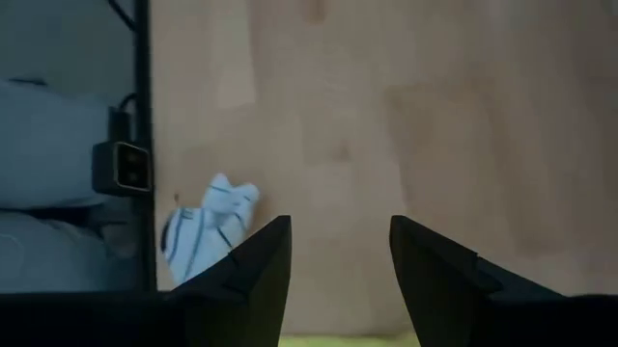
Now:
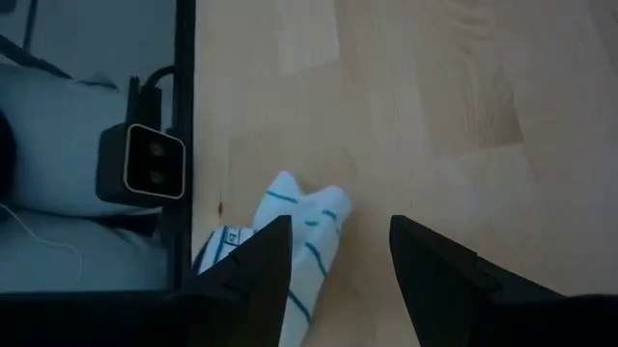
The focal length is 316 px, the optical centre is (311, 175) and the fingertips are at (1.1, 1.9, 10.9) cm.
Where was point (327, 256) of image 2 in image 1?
[246, 221]
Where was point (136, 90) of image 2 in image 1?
[114, 116]
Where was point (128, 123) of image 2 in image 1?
[113, 140]
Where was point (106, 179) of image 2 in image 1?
[100, 178]
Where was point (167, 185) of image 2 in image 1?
[139, 182]
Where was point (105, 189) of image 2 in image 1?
[100, 185]
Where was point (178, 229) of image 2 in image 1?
[141, 211]
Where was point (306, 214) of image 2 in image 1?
[233, 199]
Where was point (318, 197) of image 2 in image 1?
[241, 189]
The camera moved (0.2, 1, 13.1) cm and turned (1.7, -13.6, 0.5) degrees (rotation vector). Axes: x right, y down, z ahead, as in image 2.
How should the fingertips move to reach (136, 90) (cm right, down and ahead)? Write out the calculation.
In image 1: (114, 116)
Lens distortion: small
With the camera's turn undone = (114, 116) rotated by (-1.7, 13.6, -0.5) degrees = (206, 133)
Parallax in x = 206 - 136 = 70 px
Pixels from centre = 206 - 311 = -105 px
Depth = (focal length · move right - pixels from centre · move ahead) / parallax = (316 · 0.2 - (-105) · 13.1) / 70 = (63.2 - (-1375.5)) / 70 = 1438.7 / 70 = 20.6 cm
Right of the camera ≈ -11.6 cm
Down from the camera ≈ -5.7 cm
From the fingertips = (right, down, depth) - fingertips = (-11.6, -5.7, 20.6) - (1.1, 1.9, 10.9) = (-12.7, -7.6, 9.7) cm
Is that point where the fingertips would close? no
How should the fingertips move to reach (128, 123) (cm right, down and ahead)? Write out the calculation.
In image 1: (113, 140)
Lens distortion: small
With the camera's turn undone = (113, 140) rotated by (-1.7, 13.6, -0.5) degrees = (206, 154)
Parallax in x = 206 - 128 = 78 px
Pixels from centre = 206 - 311 = -105 px
Depth = (focal length · move right - pixels from centre · move ahead) / parallax = (316 · 0.2 - (-105) · 13.1) / 78 = (63.2 - (-1375.5)) / 78 = 1438.7 / 78 = 18.4 cm
Right of the camera = (x - centre x) · depth / focal length = (128 - 311) · 18.4 / 316 = -10.7 cm
Down from the camera = (y - centre y) · depth / focal length = (123 - 175) · 18.4 / 316 = -3.0 cm
From the fingertips = (right, down, depth) - fingertips = (-10.7, -3.0, 18.4) - (1.1, 1.9, 10.9) = (-11.8, -4.9, 7.5) cm
Is that point where the fingertips would close? no
